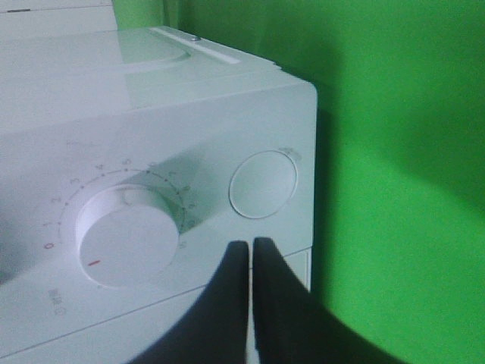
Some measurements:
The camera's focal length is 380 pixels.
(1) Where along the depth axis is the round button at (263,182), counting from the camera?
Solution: approx. 17 centimetres
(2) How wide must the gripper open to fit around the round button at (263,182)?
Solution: approx. 3 centimetres
